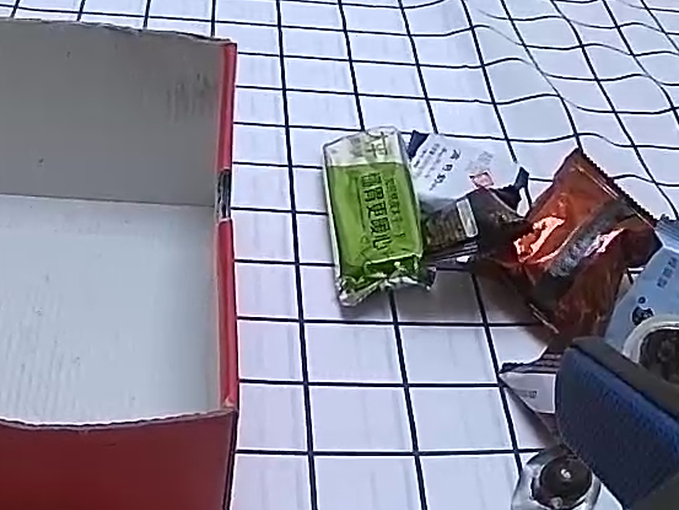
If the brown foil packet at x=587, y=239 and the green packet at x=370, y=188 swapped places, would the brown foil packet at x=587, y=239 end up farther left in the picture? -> yes
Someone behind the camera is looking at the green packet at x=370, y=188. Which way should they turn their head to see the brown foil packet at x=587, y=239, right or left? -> right
